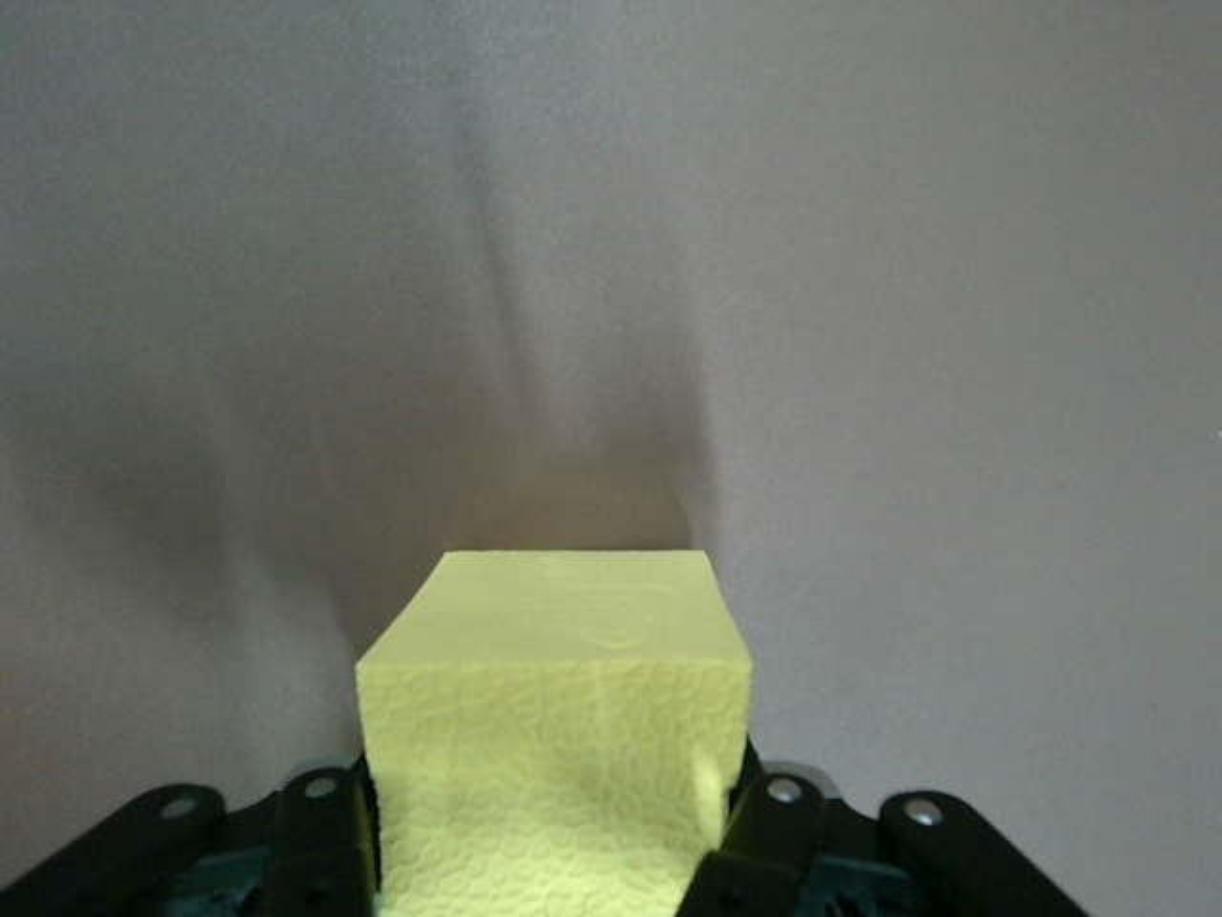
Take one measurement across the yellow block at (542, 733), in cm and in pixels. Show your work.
Real size ≈ 5.7 cm
Edges: (365, 733), (745, 733)
Apparent size = 745 − 365 = 380 px
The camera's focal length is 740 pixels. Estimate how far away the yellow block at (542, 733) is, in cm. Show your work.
Distance from the camera = focal length × real size / apparent size = 740 × 5.7 / 380 = 11.1 cm
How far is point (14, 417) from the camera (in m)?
0.145
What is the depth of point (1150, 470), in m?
0.193
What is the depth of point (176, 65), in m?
0.136
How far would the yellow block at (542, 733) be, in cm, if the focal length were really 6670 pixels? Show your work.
Distance from the camera = focal length × real size / apparent size = 6670 × 5.7 / 380 = 100.0 cm
